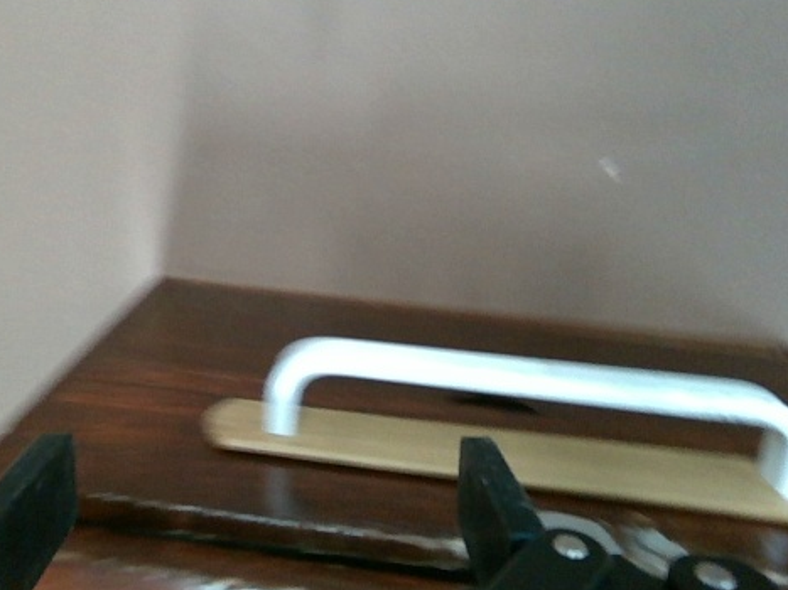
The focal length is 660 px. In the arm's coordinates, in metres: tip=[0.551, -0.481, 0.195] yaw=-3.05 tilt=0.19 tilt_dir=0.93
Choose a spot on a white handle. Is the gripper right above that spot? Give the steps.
White handle: at (787, 449)
Where the gripper would land: (296, 375)
Error right in the picture ≈ 0.154 m
Error up in the picture ≈ -0.020 m
Picture right, in the arm's axes = (cos(yaw), sin(yaw)) = (cos(-3.05), sin(-3.05)) = (-0.996, -0.091)
Picture up, in the arm's axes = (-sin(yaw), cos(yaw)) = (0.091, -0.996)
Move = error right × picture right + error up × picture up = 0.154 × (-0.996, -0.091) + (-0.020) × (0.091, -0.996) = (-0.155, 0.006) m
New position = tip + move = (0.551, -0.481) + (-0.155, 0.006) = (0.396, -0.475) m
Length of the move = √((-0.155)² + 0.006²) = 0.155 m
Lined up (within 0.02 m)? 0.155 ≥ 0.02, so no
